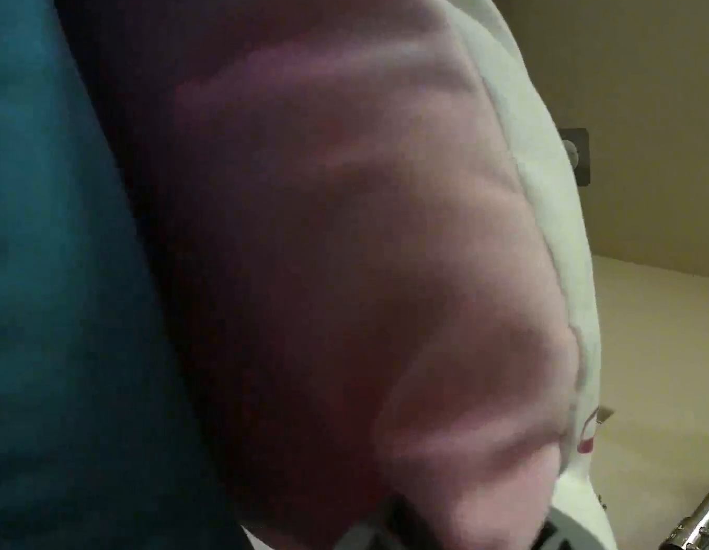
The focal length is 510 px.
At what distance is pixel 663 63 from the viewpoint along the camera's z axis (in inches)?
75.68

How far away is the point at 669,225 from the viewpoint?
2.088m

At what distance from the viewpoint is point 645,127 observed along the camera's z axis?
2072 mm

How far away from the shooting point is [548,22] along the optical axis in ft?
7.678

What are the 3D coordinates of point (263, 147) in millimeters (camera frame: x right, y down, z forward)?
(-18, -26, 109)

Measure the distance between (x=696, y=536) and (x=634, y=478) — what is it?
833 mm

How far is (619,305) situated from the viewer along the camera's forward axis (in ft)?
6.291

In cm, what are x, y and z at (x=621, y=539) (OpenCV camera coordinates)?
(55.0, 55.3, 91.0)

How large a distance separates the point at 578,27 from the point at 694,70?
0.602 meters

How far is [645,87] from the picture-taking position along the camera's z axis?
6.626ft

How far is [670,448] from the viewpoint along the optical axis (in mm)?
1117

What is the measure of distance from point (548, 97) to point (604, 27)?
442mm

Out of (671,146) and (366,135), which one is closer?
(366,135)

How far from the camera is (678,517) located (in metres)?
0.915

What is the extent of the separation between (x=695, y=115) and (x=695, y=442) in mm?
1428
